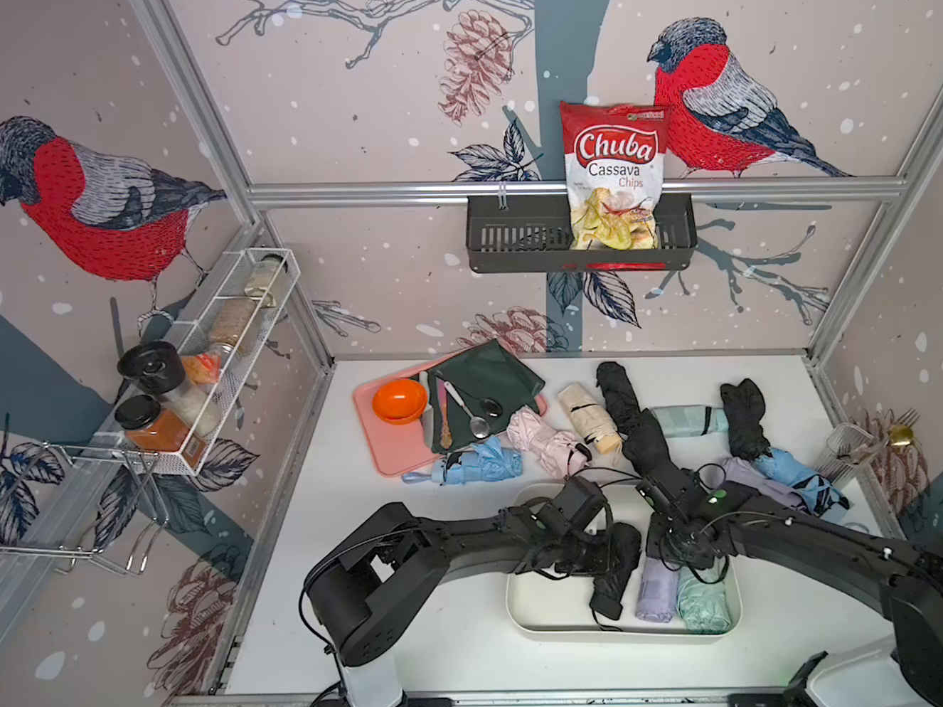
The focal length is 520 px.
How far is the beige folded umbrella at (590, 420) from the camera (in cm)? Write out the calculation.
Edge pixels: (563, 387), (616, 453)
Real size ≈ 18.3 cm
Apparent size = √((616 - 563)² + (453 - 387)²) = 85 px
Distance from the camera = focal length × real size / apparent size = 520 × 18.3 / 85 = 112.0 cm
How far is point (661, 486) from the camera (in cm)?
69.7
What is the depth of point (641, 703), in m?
0.779
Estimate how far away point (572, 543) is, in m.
0.752
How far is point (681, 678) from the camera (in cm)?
80.0
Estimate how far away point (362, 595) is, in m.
0.477
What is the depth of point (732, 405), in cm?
107.6
